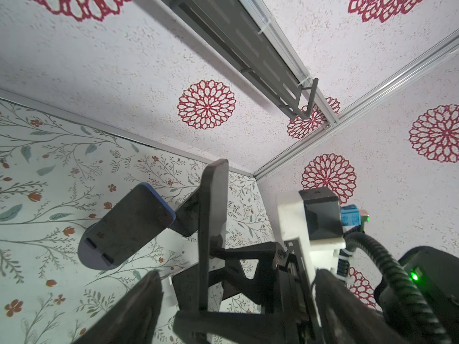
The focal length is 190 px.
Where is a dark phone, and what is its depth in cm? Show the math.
Position in the image: (140, 216)
Edge pixels: (107, 213), (139, 249)
Apparent size = sqrt((139 - 107)**2 + (249 - 213)**2) = 48 px
True size ~ 7.0 cm
Distance = focal length * true size / apparent size = 190 * 7.0 / 48 = 27.7 cm
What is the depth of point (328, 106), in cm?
64.5
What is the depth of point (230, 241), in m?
0.602
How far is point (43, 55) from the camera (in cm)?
35.4
